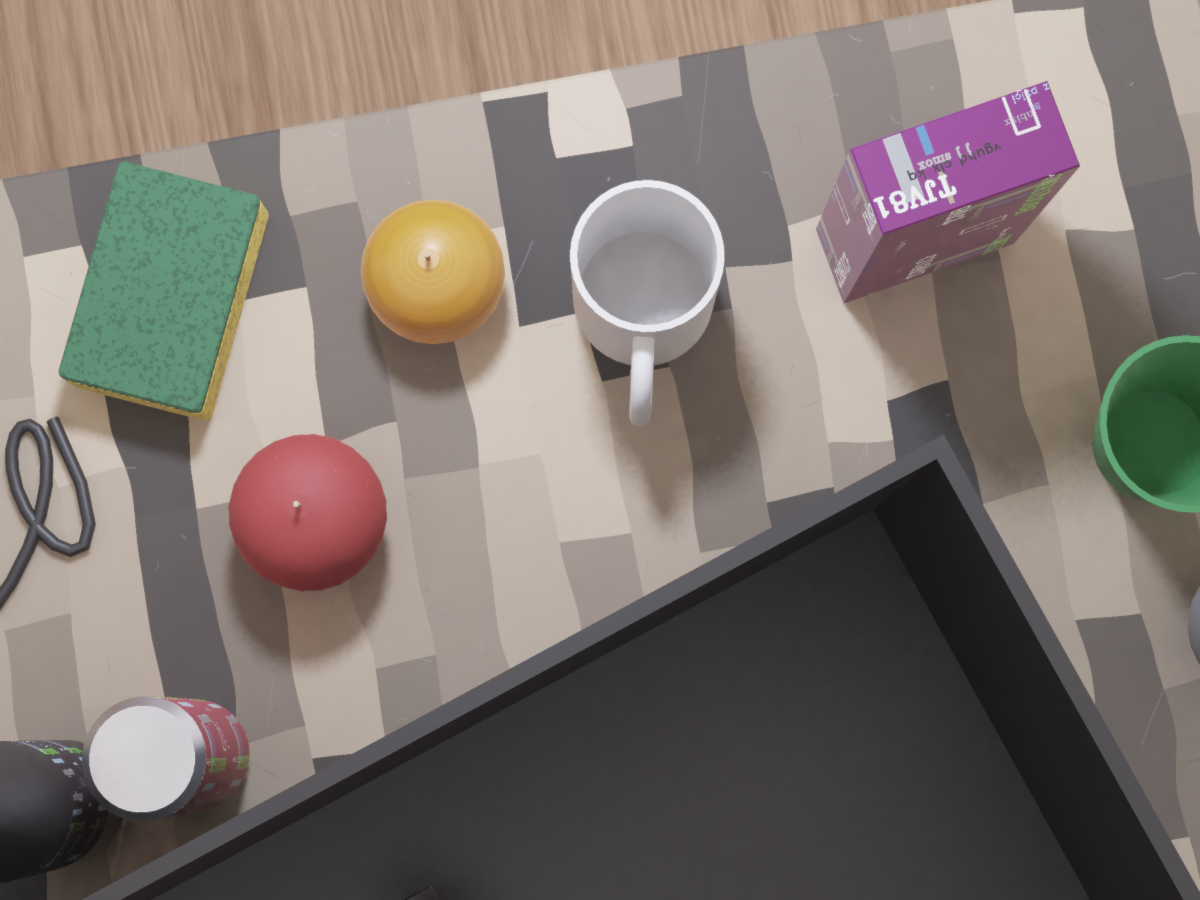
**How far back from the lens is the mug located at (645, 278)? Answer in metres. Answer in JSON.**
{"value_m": 1.154}

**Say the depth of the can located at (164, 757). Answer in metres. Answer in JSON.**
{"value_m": 0.997}

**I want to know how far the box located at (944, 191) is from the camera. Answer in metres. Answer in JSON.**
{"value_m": 0.996}

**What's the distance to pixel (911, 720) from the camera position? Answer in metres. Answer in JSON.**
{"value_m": 1.129}

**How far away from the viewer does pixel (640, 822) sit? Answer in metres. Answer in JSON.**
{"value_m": 1.124}

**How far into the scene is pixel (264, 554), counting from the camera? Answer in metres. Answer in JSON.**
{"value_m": 1.083}

